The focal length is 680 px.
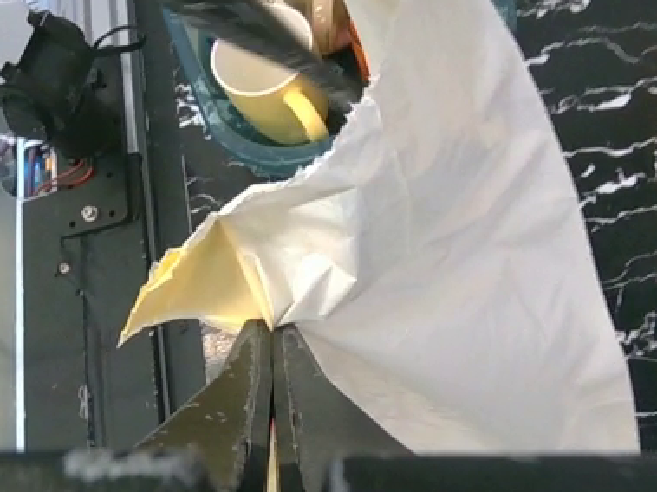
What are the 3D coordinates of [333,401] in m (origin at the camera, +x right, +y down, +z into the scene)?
(0.001, 0.022, 0.096)

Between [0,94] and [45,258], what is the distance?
0.524 ft

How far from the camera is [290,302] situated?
0.14 metres

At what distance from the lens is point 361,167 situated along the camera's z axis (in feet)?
0.47

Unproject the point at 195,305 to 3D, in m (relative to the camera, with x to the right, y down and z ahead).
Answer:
(-0.028, 0.012, 0.138)

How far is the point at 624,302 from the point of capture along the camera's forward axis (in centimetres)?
49.9

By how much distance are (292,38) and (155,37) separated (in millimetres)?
533

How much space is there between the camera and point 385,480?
0.03m

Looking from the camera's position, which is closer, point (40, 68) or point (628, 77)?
point (40, 68)

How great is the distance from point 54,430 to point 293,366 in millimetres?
502

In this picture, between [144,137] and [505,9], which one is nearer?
[505,9]

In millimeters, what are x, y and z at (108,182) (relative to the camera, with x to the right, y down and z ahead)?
(-203, -58, 612)

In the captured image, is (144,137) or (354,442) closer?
(354,442)

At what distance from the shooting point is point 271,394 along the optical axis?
0.10 m

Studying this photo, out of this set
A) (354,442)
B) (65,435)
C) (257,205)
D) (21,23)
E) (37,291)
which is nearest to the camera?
(354,442)

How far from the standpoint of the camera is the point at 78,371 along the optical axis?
0.56 metres

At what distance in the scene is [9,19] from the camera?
0.49 m

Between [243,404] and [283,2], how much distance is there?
551 mm

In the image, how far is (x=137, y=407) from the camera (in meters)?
0.54

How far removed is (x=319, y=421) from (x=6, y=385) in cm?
56.2

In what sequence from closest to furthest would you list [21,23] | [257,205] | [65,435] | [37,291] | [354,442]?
1. [354,442]
2. [257,205]
3. [21,23]
4. [65,435]
5. [37,291]

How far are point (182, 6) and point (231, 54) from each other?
35.7 centimetres

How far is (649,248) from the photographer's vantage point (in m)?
0.51
